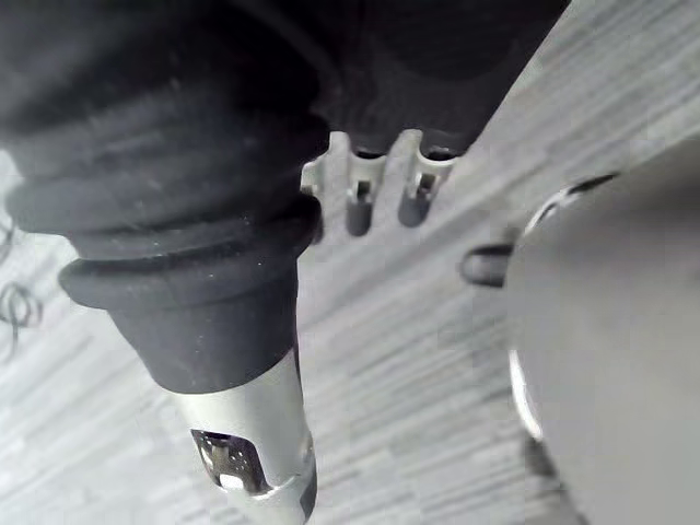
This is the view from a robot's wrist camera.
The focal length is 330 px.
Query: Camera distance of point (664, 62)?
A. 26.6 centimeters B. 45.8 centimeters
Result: B
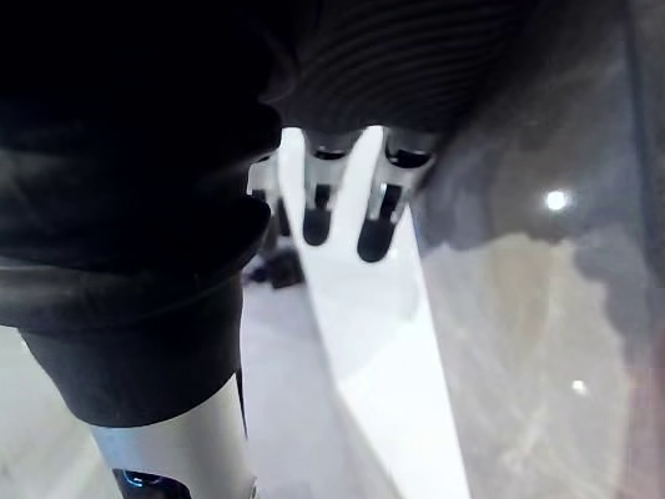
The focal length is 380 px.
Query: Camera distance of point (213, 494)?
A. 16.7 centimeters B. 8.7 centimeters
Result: B
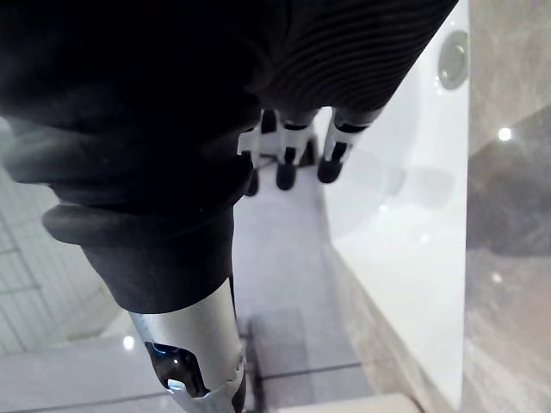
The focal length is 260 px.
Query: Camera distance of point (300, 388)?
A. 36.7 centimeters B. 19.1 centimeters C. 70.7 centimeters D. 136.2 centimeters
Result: C
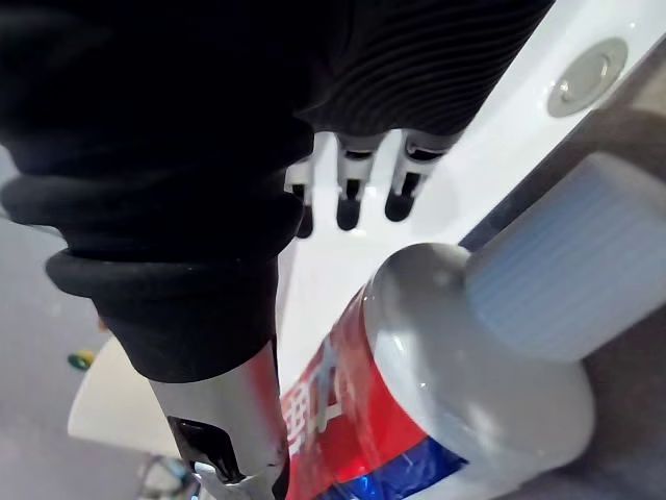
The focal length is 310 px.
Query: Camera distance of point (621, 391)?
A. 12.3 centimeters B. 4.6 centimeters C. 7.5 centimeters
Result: C
